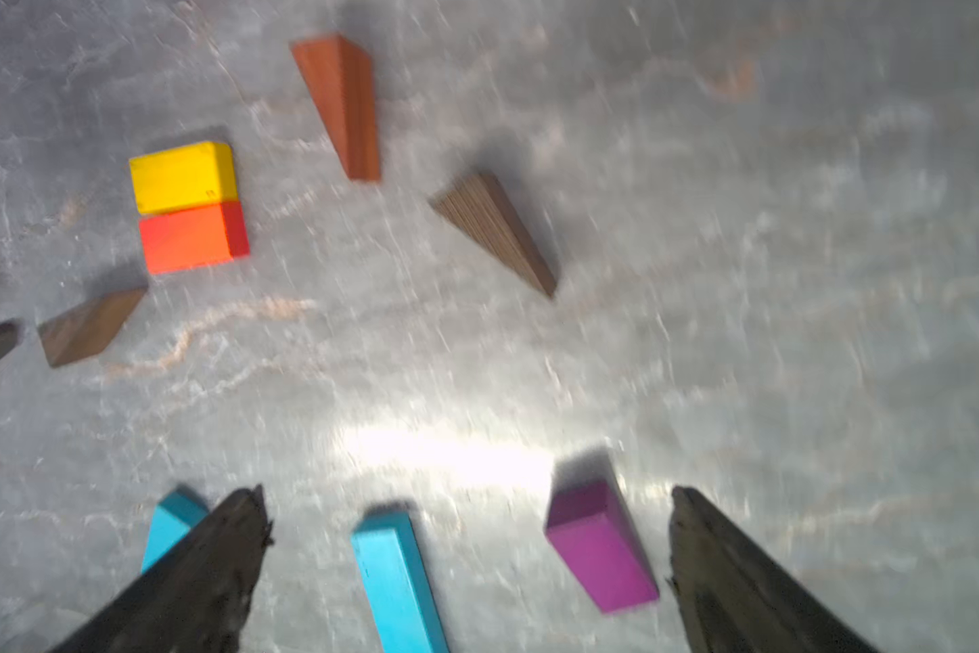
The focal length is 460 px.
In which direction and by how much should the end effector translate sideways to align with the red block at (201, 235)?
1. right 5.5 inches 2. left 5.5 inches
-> 2. left 5.5 inches
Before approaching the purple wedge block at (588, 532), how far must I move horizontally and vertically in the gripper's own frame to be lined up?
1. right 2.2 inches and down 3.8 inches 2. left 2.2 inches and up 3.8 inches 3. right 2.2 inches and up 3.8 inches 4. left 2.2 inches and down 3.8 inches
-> 1. right 2.2 inches and down 3.8 inches
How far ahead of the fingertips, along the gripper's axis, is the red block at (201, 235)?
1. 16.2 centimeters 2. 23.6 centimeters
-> 1. 16.2 centimeters
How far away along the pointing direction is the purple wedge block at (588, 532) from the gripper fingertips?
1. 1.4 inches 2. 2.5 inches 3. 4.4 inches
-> 2. 2.5 inches
